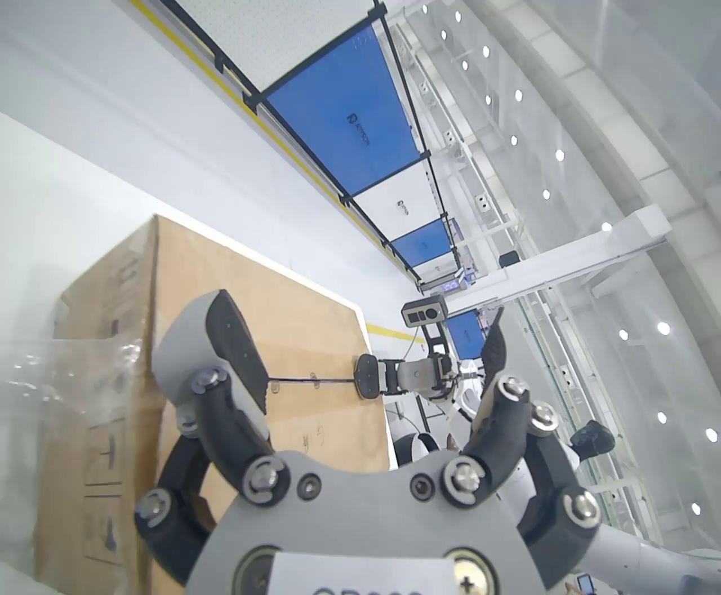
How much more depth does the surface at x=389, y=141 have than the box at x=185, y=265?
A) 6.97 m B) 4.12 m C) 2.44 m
C
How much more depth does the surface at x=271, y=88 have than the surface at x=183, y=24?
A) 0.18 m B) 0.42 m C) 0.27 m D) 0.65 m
B
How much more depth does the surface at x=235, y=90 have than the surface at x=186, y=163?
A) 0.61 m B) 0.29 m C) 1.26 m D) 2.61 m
A
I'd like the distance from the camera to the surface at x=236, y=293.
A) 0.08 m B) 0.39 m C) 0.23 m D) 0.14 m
C
